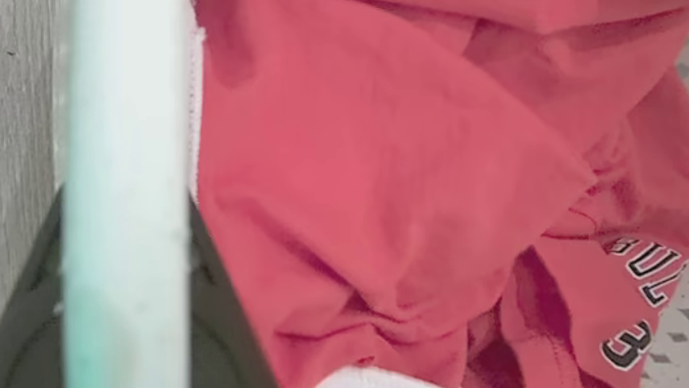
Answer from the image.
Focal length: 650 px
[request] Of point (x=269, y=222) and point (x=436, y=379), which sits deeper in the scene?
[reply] point (x=436, y=379)
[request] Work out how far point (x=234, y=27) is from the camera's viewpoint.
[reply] 6.8 inches
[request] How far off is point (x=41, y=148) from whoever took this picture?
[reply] 9.5 inches
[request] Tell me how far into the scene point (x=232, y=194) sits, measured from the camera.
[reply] 6.6 inches
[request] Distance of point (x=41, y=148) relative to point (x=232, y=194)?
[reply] 4.7 inches
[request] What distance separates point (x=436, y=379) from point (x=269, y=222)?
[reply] 3.5 inches
